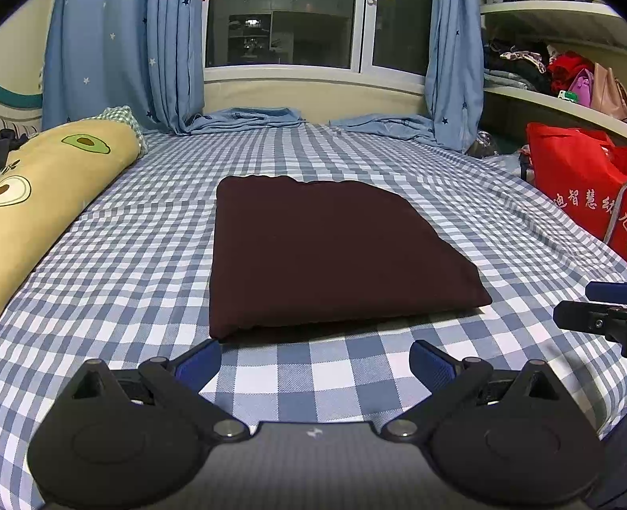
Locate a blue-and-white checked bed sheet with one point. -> x=154, y=242
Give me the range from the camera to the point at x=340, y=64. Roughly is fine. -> Close to 1343 millimetres.
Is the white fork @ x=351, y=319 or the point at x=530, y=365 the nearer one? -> I can't find the white fork in this picture.
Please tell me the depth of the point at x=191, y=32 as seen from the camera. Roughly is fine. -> The camera is 907 millimetres from the point at x=191, y=32.
